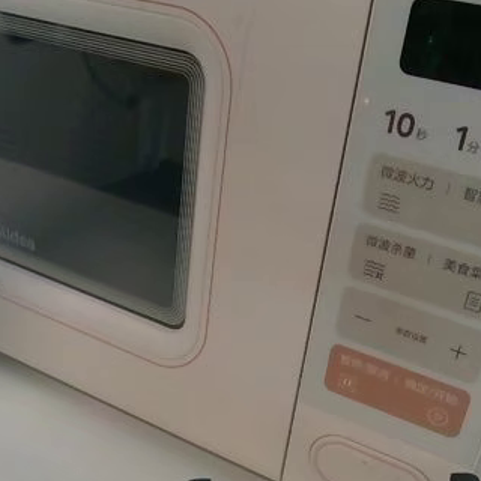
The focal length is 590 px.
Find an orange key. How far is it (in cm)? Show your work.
Position in the image: (402, 399)
Edge pixels: (327, 364), (465, 417)
Apparent span = √((465 - 327)² + (417 - 364)²) = 148 px
Real span ≈ 5.9 cm
Distance from the camera = focal length × real span / apparent span = 590 × 5.9 / 148 = 23.5 cm
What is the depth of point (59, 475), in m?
0.288
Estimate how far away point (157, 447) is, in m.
0.317
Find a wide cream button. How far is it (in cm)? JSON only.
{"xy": [363, 477], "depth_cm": 26.3}
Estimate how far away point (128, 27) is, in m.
0.236
